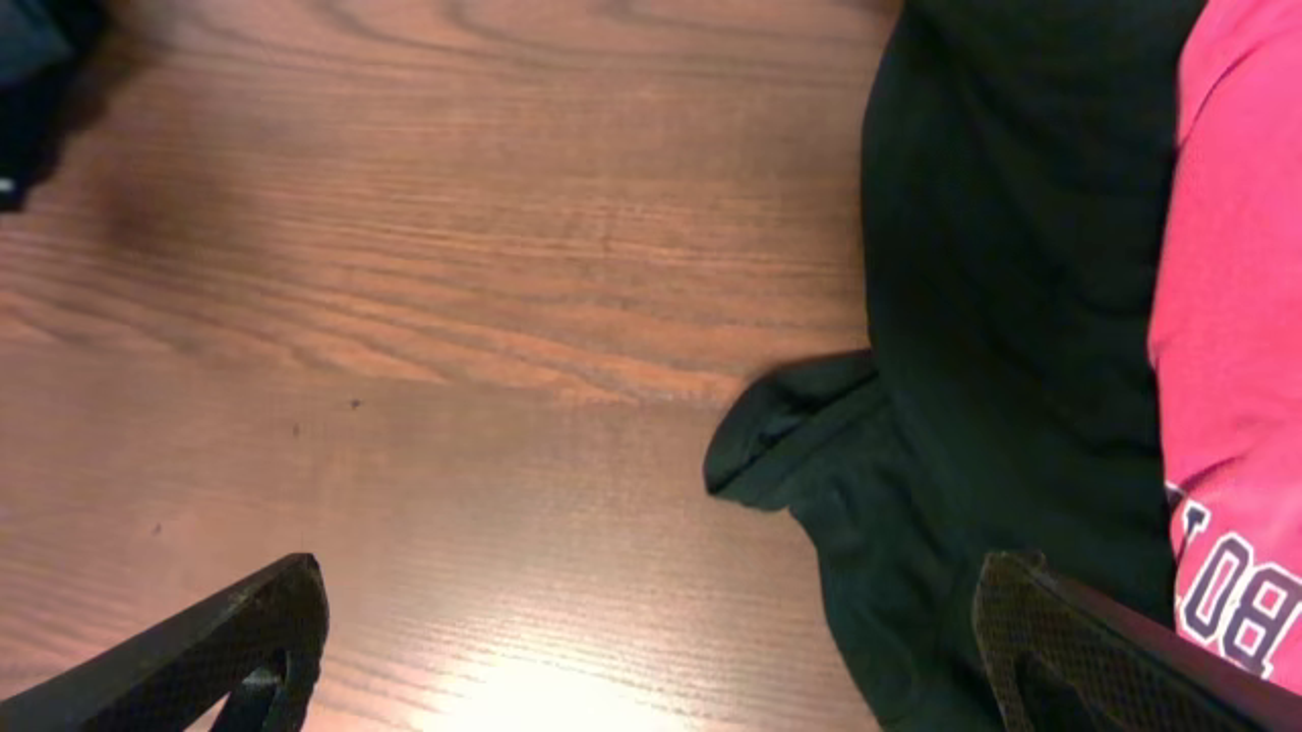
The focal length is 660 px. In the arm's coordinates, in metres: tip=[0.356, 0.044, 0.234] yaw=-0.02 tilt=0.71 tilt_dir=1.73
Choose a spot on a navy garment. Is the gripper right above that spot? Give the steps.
Navy garment: pixel (947, 448)
Going straight down, the gripper lands at: (718, 561)
Gap right in the picture ≈ 0.109 m
Gap up in the picture ≈ 0.053 m
Picture right, in the arm's axes = (cos(yaw), sin(yaw)) = (cos(-0.02), sin(-0.02)) = (1.000, -0.020)
Picture up, in the arm's axes = (-sin(yaw), cos(yaw)) = (0.020, 1.000)
Move = gap right × picture right + gap up × picture up = 0.109 × (1.000, -0.020) + 0.053 × (0.020, 1.000) = (0.110, 0.051) m
New position = tip + move = (0.356, 0.044) + (0.110, 0.051) = (0.466, 0.095) m
Distance to move = √(0.110² + 0.051²) = 0.121 m
Lined up (within 0.02 m)? 0.121 ≥ 0.02, so no
